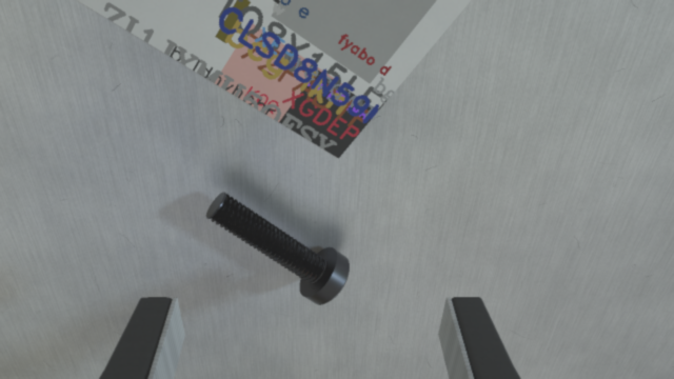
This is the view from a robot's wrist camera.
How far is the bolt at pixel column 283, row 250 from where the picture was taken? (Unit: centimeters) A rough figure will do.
roughly 16 cm
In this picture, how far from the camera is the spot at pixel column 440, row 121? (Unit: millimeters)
roughly 154 mm
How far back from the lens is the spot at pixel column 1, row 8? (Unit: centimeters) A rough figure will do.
roughly 13 cm
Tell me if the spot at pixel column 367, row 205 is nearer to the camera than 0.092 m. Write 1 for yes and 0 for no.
0
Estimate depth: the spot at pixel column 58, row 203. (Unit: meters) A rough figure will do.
roughly 0.17 m
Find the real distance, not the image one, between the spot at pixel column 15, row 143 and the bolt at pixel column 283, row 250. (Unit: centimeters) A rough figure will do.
roughly 9 cm
